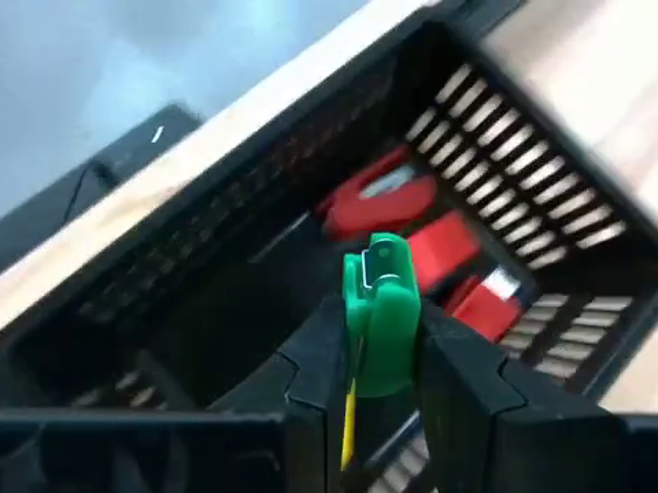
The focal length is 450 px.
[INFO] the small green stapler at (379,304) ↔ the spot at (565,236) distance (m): 0.100
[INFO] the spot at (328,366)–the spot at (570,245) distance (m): 0.119
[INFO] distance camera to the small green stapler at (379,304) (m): 0.084
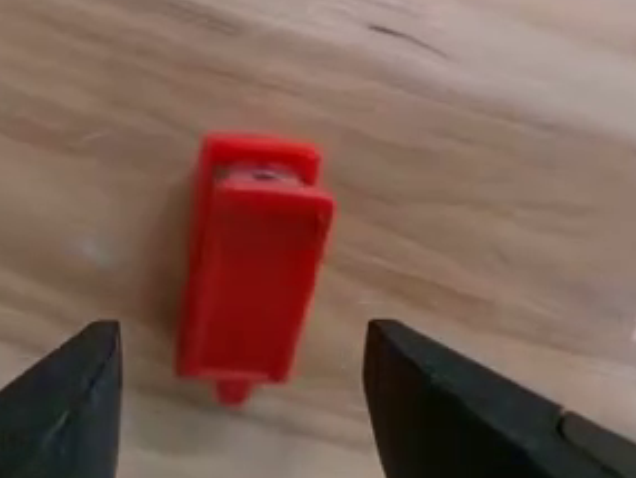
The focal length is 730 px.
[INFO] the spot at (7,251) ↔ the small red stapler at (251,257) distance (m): 0.042
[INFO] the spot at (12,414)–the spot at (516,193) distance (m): 0.098
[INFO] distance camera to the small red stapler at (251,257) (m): 0.113
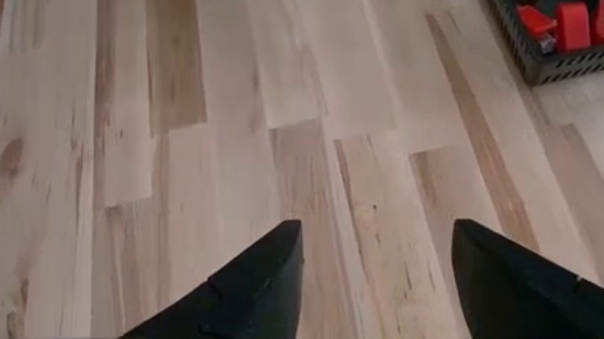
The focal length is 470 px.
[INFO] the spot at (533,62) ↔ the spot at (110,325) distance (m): 0.319
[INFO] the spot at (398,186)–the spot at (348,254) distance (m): 0.055
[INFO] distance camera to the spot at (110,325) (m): 0.307
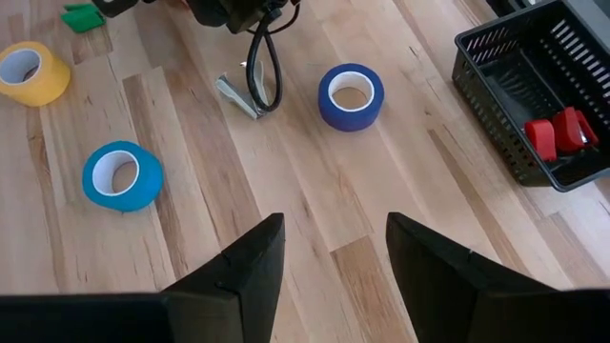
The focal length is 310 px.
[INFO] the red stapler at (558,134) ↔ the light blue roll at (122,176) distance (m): 0.415
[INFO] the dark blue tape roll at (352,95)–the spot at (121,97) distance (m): 0.243
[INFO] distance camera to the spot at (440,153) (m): 0.297
